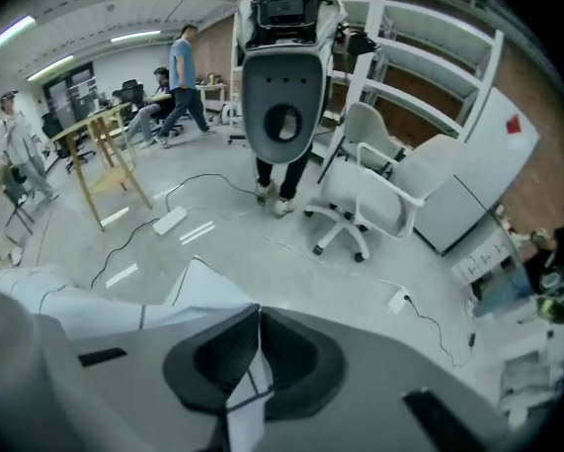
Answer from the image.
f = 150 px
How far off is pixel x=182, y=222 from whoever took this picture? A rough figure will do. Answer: 32 inches
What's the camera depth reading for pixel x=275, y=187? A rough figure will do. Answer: 48 inches
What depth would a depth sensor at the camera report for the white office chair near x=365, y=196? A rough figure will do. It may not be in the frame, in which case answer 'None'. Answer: 23 inches
